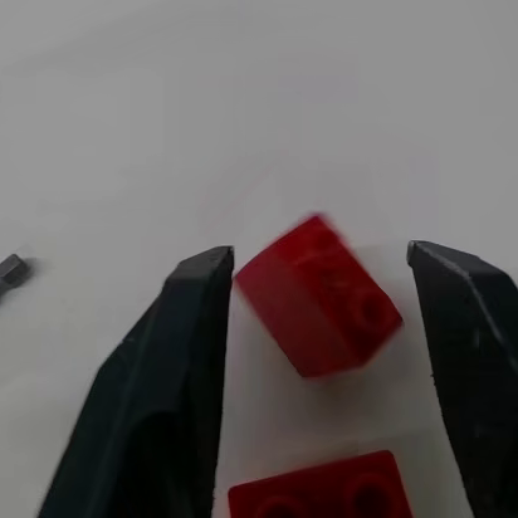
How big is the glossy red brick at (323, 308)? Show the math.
Real size ≈ 3.0 cm
Edges: (275, 242), (364, 363)
Size in pixels = sqrt((364 - 275)^2 + (363 - 242)^2) = 150 px
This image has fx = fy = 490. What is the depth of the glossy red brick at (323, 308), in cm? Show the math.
Distance = focal length * real size / size in pixels = 490 * 3.0 / 150 = 9.8 cm
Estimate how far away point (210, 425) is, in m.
0.076
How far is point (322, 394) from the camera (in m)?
0.102
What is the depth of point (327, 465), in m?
0.080
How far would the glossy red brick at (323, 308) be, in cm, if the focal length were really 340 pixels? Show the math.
Distance = focal length * real size / size in pixels = 340 * 3.0 / 150 = 6.8 cm
